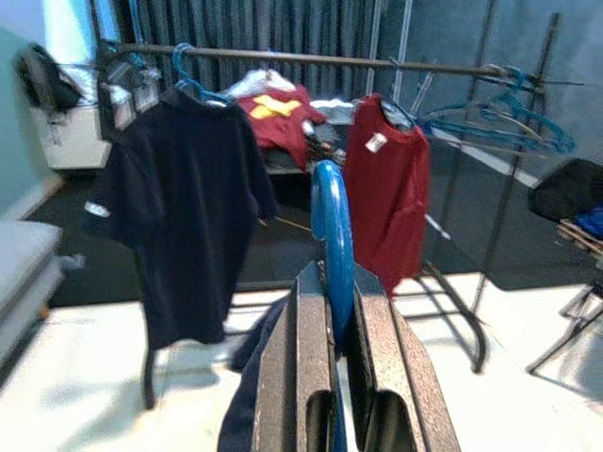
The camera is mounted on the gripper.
1. distance the surface at (145,291) and the surface at (286,324)
[inches] Round it. Digits only.
36
2. Need depth of the surface at (420,364) from the camera. [inches] Round it. Digits only.
3
3. What's the distance to the surface at (145,291) from the camera position? [inches] Round it. Digits only.
36
4. How far does the surface at (182,170) sit from the surface at (393,263)? [inches] Round it. Digits only.
22
5. Of the surface at (182,170) and the surface at (331,313), is the latter farther from the camera? Reply YES or NO.
NO
6. Looking at this photo, what's the depth of the surface at (119,189)? [inches] Round it. Digits only.
29
